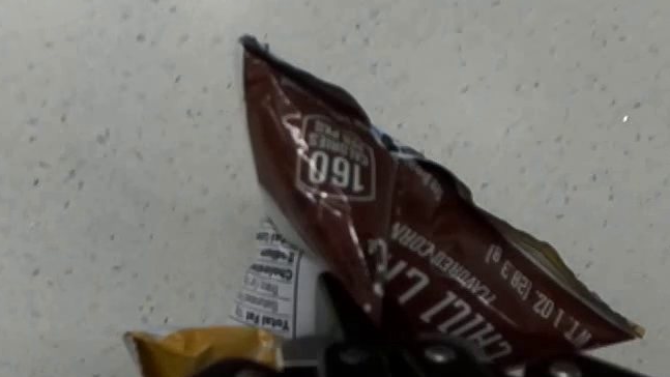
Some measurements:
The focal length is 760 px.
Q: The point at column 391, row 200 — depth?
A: 16.1 cm
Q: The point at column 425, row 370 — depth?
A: 12.3 cm
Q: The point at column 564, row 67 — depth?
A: 33.6 cm
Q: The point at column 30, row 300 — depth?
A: 27.7 cm
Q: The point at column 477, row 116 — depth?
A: 32.6 cm
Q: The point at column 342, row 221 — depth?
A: 15.6 cm
